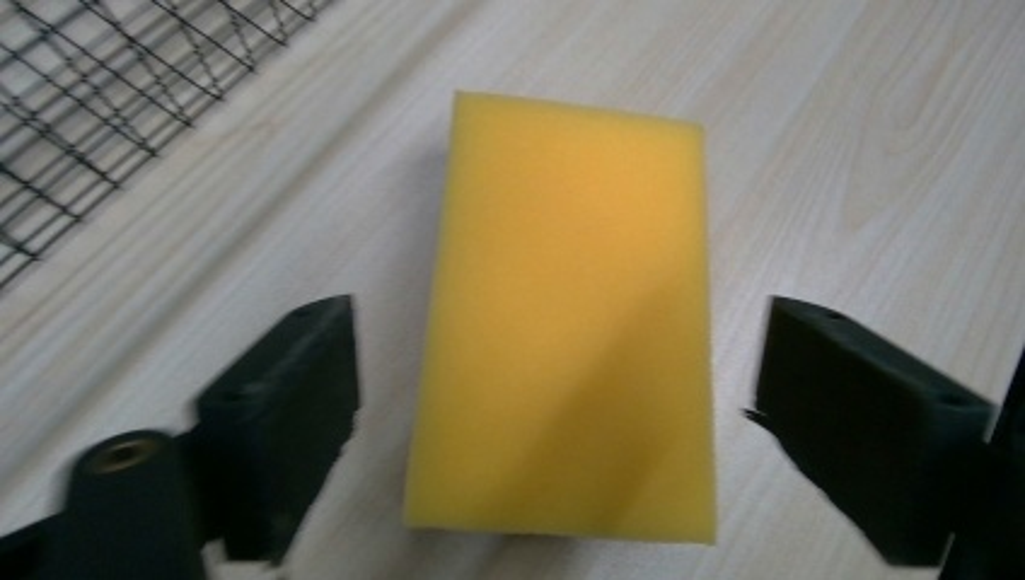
<question>What is the true length of the sponge, not its size in pixels, in mm?</question>
<answer>103mm.</answer>
<question>Estimate the sponge's real width, not how big it looks in the image. (Unit: mm)</question>
<answer>65mm.</answer>
